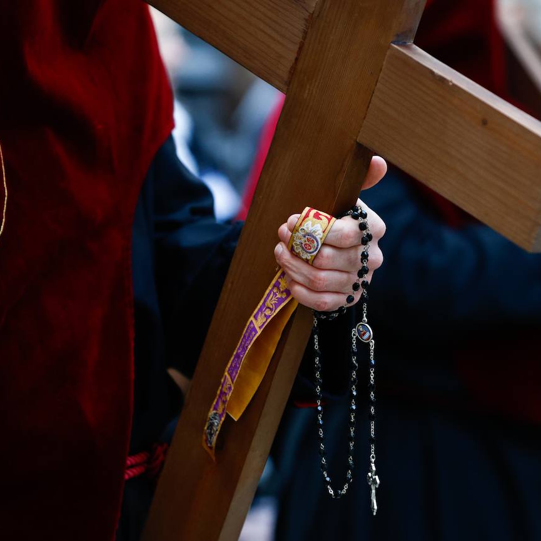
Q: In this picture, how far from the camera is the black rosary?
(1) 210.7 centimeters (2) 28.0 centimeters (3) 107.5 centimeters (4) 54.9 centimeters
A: (3)
